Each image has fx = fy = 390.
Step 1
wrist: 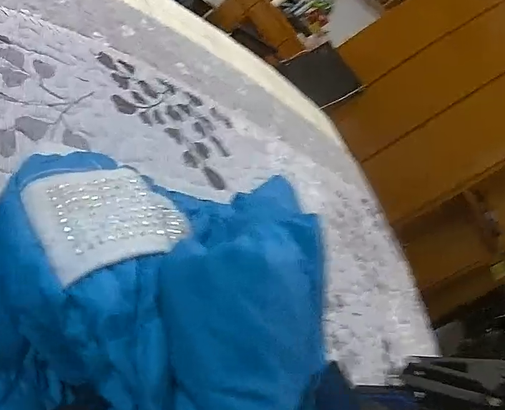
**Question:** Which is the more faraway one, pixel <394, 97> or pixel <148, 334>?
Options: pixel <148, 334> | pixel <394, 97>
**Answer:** pixel <394, 97>

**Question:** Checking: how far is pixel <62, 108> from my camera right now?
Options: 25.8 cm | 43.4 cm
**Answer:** 25.8 cm

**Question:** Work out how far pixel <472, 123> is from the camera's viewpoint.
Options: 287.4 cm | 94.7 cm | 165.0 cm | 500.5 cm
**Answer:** 165.0 cm

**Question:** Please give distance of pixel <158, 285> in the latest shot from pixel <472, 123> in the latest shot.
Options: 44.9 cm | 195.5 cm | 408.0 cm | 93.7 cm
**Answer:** 195.5 cm

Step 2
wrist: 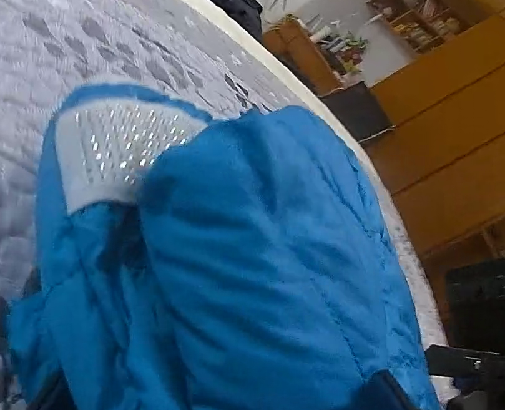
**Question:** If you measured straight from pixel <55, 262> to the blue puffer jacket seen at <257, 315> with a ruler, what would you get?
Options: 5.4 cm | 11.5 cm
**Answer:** 5.4 cm

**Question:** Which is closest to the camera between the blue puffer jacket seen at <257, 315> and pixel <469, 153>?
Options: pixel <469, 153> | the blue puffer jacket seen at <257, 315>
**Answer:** the blue puffer jacket seen at <257, 315>

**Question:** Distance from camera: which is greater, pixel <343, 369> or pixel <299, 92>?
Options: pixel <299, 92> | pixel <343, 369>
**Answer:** pixel <299, 92>

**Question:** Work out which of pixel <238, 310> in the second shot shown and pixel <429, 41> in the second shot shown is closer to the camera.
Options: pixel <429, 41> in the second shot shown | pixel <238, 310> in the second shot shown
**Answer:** pixel <238, 310> in the second shot shown

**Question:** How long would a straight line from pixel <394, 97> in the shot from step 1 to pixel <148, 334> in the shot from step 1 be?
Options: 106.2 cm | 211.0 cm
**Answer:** 211.0 cm

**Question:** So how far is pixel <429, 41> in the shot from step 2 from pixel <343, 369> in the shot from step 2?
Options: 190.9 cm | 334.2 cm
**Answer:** 334.2 cm

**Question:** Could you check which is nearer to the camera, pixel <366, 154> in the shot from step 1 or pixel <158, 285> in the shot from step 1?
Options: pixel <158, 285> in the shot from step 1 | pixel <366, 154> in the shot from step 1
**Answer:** pixel <158, 285> in the shot from step 1

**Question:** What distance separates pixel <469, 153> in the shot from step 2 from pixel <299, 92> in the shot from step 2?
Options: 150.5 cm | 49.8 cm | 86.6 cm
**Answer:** 150.5 cm

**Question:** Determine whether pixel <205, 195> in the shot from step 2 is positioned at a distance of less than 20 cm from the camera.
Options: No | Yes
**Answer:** Yes

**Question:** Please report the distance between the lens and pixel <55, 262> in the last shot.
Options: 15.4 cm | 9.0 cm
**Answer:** 9.0 cm

